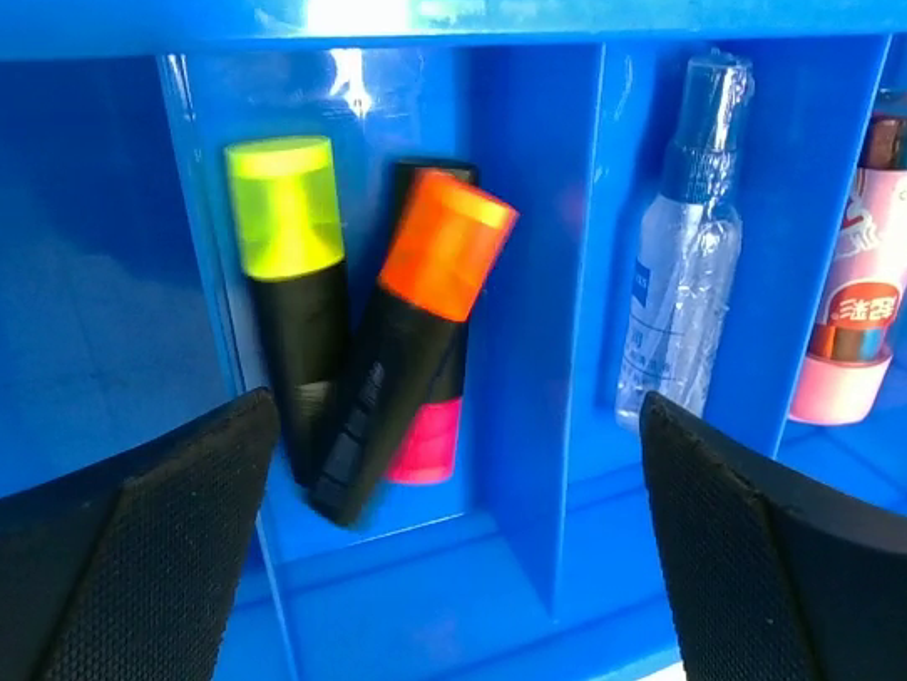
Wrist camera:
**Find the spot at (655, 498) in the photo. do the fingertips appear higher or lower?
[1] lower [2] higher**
2

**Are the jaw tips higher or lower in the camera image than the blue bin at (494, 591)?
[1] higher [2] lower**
1

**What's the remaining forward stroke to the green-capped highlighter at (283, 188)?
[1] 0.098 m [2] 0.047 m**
2

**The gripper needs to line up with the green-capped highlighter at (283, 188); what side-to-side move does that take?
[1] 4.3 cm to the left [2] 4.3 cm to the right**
1

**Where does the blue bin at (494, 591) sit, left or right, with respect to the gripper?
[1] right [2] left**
1

